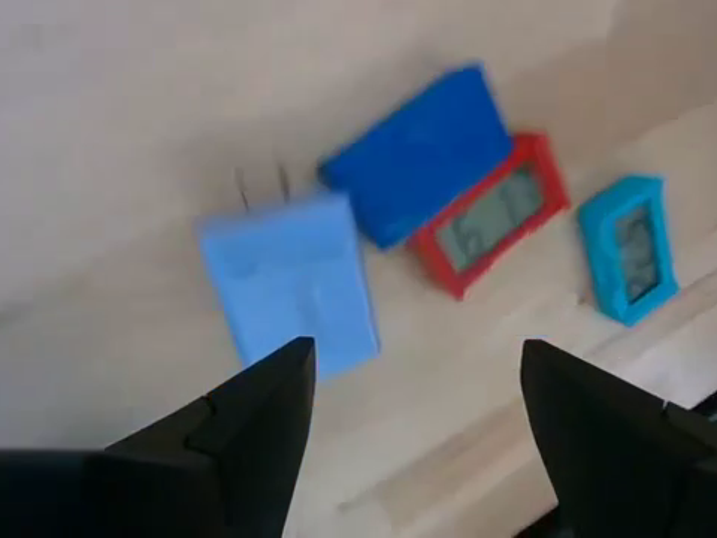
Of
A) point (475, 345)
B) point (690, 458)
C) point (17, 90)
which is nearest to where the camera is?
point (690, 458)

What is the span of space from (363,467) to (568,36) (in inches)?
7.79

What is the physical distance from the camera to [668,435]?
6.2 cm

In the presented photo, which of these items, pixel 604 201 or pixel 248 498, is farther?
pixel 604 201

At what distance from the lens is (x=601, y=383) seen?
7.9 centimetres

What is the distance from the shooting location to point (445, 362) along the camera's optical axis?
0.696 feet

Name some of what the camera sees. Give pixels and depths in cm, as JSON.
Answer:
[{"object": "dark blue block", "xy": [421, 148], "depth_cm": 16.1}, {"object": "light blue charger", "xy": [292, 283], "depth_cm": 14.6}, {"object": "red clock", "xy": [489, 217], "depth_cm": 18.4}]

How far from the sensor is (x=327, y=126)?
0.164m

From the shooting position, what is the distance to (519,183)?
184 mm

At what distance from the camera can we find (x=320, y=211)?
144 mm

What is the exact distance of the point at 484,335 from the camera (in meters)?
0.216

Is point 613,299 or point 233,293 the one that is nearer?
point 233,293

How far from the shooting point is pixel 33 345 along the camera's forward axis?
0.149 m

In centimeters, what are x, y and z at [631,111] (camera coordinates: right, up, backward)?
(12.1, 7.0, -21.1)

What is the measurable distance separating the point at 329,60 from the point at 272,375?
0.114 metres

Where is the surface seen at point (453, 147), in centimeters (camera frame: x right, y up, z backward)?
(3.2, 4.2, -16.5)

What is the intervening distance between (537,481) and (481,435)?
0.193ft

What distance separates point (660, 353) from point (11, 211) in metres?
0.309
